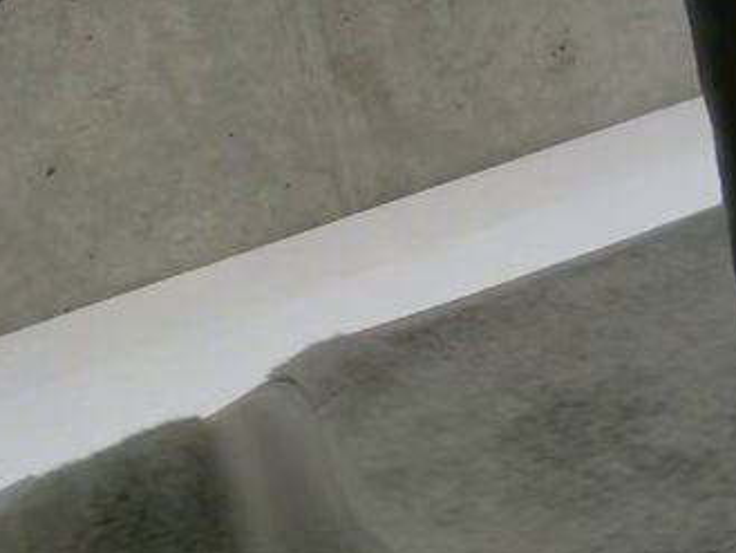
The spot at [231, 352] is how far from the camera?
17.7 inches

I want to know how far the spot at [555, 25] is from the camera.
28.6 inches

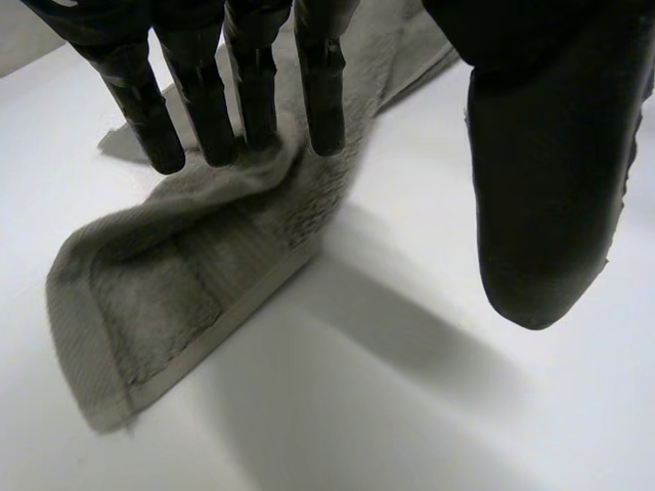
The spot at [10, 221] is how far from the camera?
11.2 inches

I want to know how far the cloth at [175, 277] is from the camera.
7.7 inches

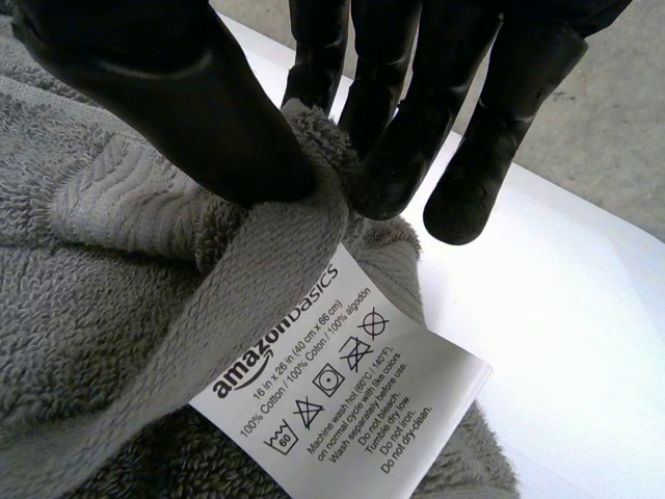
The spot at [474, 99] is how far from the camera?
23.7 inches

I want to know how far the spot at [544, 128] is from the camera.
23.1 inches

